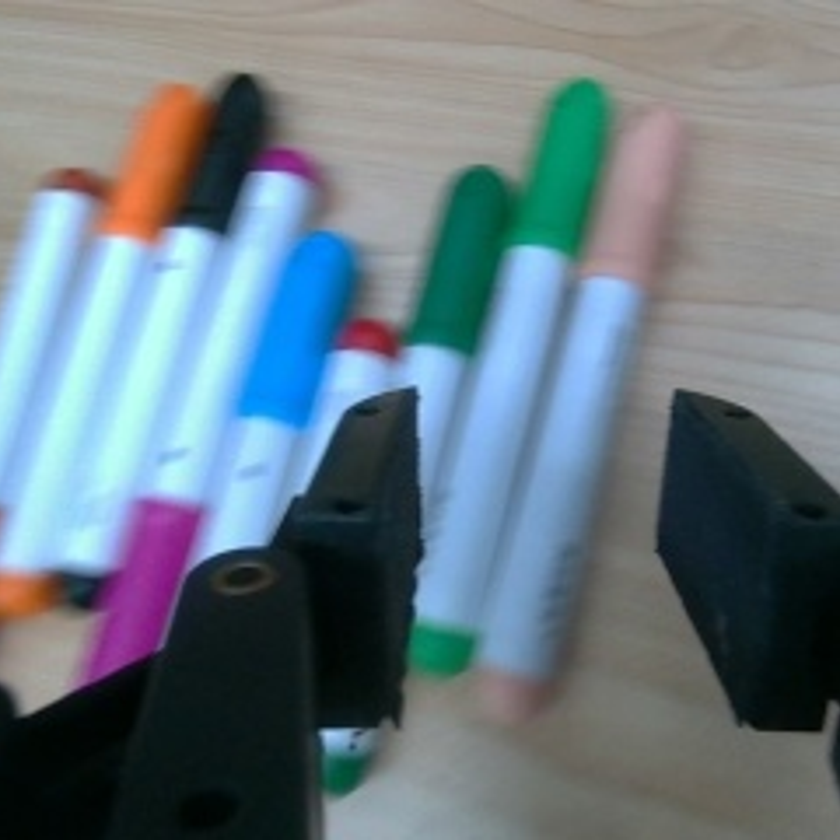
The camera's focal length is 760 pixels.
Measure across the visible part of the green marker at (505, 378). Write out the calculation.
Real span ≈ 13.3 cm
Edge pixels: (427, 673), (585, 81)
Span in the image = √((585 − 427)² + (673 − 81)²) = 613 px
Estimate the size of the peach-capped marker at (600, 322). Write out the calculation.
Real span ≈ 13.2 cm
Edge pixels: (501, 719), (654, 108)
Span in the image = √((654 − 501)² + (719 − 108)²) = 630 px
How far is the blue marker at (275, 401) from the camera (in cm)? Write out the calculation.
Real span ≈ 1.5 cm
Edge pixels: (241, 391), (308, 412)
Span in the image = √((308 − 241)² + (412 − 391)²) = 70 px
Depth = focal length × real span / span in the image = 760 × 1.5 / 70 = 16.3 cm
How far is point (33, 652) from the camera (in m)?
0.171
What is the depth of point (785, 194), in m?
0.173
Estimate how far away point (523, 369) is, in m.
0.157
